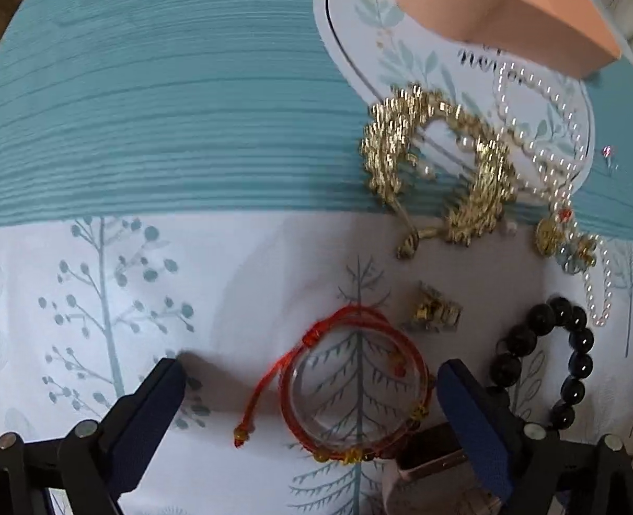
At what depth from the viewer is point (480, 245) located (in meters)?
0.136

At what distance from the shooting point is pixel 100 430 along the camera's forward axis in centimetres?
6.3

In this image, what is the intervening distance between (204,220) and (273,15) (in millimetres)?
115

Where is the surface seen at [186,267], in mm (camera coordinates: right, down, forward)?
(-52, 4, 123)

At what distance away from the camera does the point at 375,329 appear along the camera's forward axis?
0.129 meters

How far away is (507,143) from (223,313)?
0.164 m

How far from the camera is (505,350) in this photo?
135 mm

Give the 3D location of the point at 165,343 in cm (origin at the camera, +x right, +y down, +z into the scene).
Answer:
(-6.3, 3.5, 12.0)

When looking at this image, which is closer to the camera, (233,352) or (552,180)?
(233,352)

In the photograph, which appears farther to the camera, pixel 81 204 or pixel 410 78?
pixel 410 78

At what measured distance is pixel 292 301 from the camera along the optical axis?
12.6cm

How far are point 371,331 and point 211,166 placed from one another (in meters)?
0.096

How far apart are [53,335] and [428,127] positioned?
0.677ft

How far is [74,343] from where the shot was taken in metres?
0.114

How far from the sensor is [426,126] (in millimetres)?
137

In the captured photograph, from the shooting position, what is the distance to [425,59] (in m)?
0.140

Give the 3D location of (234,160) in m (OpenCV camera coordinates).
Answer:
(-0.034, -0.041, 0.127)

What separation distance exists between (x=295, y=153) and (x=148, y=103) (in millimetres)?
76

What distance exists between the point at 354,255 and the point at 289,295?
0.031m

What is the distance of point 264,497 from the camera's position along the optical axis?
120mm
